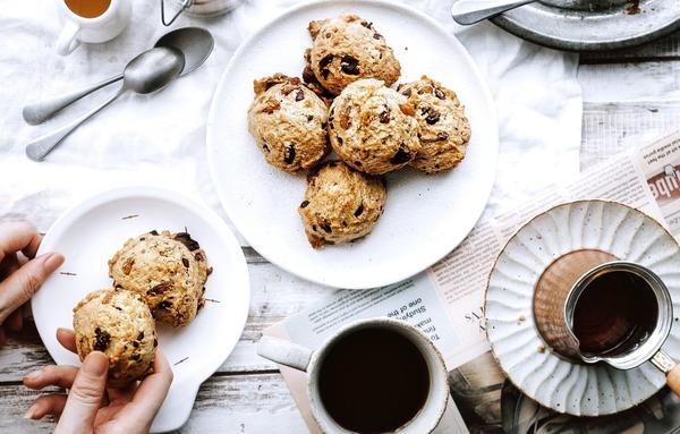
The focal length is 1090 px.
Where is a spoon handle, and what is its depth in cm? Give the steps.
Position in the image: (59, 102)
Opposite edges: (24, 118), (121, 76)
Size in the image = sqrt((121 - 24)^2 + (118 - 76)^2) = 106 px
Real size ≈ 7.6 cm
Distance = focal length * real size / size in the image = 1090 * 7.6 / 106 = 78.2 cm
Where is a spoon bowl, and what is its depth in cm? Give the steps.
Position in the image: (189, 45)
Opposite edges: (161, 36), (211, 52)
Size in the image = sqrt((211 - 161)^2 + (52 - 36)^2) = 52 px
Real size ≈ 3.7 cm
Distance = focal length * real size / size in the image = 1090 * 3.7 / 52 = 77.6 cm
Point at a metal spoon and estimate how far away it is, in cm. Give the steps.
Position in the image: (175, 39)
Opposite edges: (25, 118), (211, 36)
Size in the image = sqrt((211 - 25)^2 + (118 - 36)^2) = 203 px
Real size ≈ 14.5 cm
Distance = focal length * real size / size in the image = 1090 * 14.5 / 203 = 77.9 cm
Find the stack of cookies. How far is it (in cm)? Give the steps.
Position in the image: (353, 126)
Opposite edges: (325, 244), (373, 26)
Size in the image = sqrt((373 - 325)^2 + (244 - 26)^2) = 223 px
Real size ≈ 15.0 cm
Distance = focal length * real size / size in the image = 1090 * 15.0 / 223 = 73.3 cm
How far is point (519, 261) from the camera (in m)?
0.747
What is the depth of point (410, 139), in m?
0.717
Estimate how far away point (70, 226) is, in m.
0.754
